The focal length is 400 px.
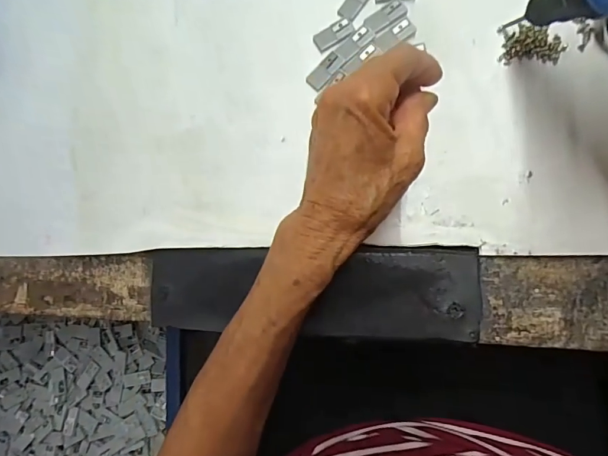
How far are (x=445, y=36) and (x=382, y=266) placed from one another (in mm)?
168

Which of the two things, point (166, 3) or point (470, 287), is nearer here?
point (470, 287)

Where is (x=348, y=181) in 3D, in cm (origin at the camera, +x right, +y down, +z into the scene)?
(2.2, -2.4, 20.4)

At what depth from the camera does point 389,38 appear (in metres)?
0.289

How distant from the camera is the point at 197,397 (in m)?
0.225

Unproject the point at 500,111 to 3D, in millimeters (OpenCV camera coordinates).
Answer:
(130, -77, 279)

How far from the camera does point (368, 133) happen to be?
19.8cm

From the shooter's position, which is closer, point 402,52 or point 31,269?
point 402,52

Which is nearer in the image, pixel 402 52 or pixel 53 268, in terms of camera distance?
pixel 402 52

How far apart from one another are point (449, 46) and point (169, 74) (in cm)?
20.1

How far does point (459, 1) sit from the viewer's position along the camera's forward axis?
0.295 metres

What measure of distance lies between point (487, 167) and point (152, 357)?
0.370 m

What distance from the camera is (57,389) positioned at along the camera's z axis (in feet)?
1.349

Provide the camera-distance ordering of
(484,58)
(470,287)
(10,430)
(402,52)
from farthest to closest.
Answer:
(10,430)
(484,58)
(470,287)
(402,52)

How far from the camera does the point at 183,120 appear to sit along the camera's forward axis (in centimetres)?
28.1

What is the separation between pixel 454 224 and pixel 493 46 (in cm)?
12.7

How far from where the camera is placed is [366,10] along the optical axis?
292 millimetres

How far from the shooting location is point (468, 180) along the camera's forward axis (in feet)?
0.912

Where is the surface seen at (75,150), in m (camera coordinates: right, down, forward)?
(-0.177, -0.060, 0.291)

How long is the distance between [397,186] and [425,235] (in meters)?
0.072

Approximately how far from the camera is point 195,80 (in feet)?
0.944

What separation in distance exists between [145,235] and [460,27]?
0.873 feet

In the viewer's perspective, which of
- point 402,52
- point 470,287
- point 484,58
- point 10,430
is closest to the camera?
point 402,52
